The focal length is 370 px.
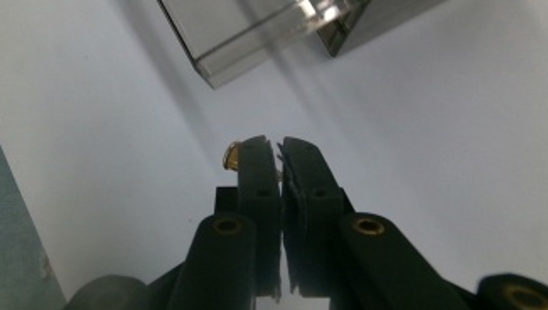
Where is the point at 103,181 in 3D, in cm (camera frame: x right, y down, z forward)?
(-11.1, 1.7, 23.1)

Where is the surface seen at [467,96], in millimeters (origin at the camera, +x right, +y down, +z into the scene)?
(121, -37, 239)

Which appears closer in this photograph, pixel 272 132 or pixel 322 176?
pixel 322 176

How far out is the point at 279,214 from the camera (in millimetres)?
79

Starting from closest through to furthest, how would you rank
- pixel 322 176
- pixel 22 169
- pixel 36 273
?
pixel 322 176 < pixel 22 169 < pixel 36 273

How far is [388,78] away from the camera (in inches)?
9.39

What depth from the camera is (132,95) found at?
23.4 centimetres

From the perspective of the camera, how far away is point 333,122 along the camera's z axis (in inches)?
9.31

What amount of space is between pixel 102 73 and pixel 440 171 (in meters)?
0.23

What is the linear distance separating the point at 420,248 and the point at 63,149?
23.7 centimetres

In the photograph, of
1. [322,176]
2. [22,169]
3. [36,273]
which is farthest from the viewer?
[36,273]

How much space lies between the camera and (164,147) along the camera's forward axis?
0.23 meters

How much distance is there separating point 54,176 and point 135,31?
0.11 m

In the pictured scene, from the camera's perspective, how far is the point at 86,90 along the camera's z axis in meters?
0.23

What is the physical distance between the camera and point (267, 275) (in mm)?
79

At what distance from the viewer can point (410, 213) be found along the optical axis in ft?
0.77

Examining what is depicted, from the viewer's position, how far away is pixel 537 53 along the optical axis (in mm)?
241

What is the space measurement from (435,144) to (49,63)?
10.18 inches

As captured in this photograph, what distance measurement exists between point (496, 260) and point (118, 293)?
241mm

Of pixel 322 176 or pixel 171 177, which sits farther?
pixel 171 177

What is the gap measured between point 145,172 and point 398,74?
17.4cm

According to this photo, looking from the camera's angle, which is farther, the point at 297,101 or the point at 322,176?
the point at 297,101

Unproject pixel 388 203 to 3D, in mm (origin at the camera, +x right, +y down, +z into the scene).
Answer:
(70, 30, 234)
